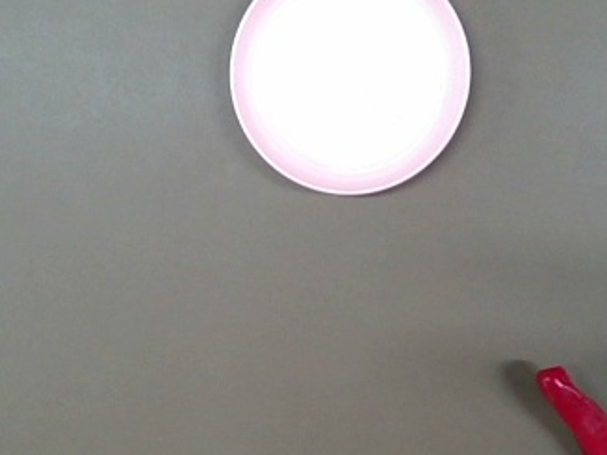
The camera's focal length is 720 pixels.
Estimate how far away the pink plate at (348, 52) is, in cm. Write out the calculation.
Real size: about 19.7 cm
Edge pixels: (231, 72), (468, 72)
Size in pixels = 468 - 231 = 237 px
Distance = focal length * real size / size in pixels = 720 * 19.7 / 237 = 59.8 cm
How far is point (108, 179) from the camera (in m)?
0.63
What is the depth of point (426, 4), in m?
0.60
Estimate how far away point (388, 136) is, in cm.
61.4
